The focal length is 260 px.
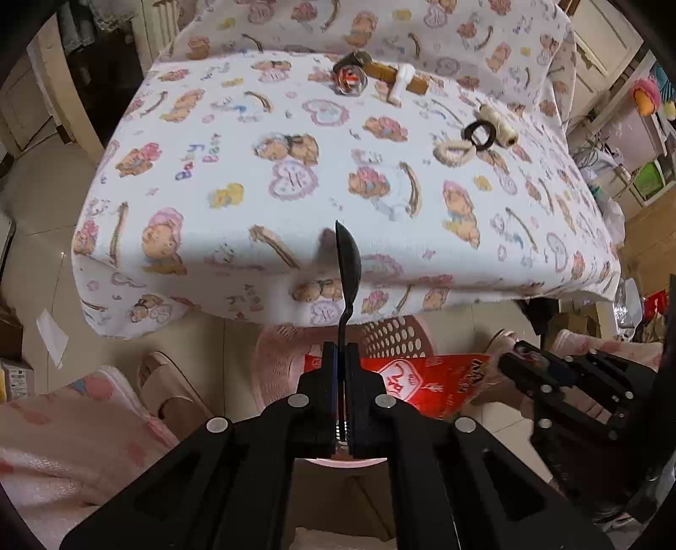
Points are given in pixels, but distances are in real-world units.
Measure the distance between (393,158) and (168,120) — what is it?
0.159 meters

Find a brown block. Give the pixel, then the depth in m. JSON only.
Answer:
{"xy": [382, 72], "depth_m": 0.177}

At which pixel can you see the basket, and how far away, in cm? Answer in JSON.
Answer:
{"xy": [392, 339], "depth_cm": 40.0}

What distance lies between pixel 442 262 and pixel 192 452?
138 mm

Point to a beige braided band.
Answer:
(453, 150)

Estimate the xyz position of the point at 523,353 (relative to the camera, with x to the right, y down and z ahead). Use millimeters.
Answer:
(137, 52, 149)

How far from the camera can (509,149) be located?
0.623 feet

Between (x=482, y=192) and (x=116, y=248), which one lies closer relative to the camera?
(x=116, y=248)

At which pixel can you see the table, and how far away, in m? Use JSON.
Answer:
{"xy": [177, 271], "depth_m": 0.117}

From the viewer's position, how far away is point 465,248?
0.431ft

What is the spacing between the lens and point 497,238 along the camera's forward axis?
13.9 centimetres

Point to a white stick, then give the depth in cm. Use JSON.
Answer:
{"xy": [401, 83], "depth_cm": 16.5}

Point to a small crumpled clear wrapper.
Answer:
(350, 81)

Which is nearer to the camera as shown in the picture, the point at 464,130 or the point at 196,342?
the point at 464,130

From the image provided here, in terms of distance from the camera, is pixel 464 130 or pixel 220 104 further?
pixel 464 130

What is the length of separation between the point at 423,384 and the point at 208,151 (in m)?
0.208

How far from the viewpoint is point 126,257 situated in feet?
0.328

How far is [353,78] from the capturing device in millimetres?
154

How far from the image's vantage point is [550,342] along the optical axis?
57.8 cm

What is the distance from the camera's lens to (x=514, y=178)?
0.560 feet

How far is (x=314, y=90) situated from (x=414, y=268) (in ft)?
0.506

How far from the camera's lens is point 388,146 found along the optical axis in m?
0.148

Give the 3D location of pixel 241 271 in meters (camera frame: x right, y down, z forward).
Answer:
(-0.049, -0.005, 0.129)
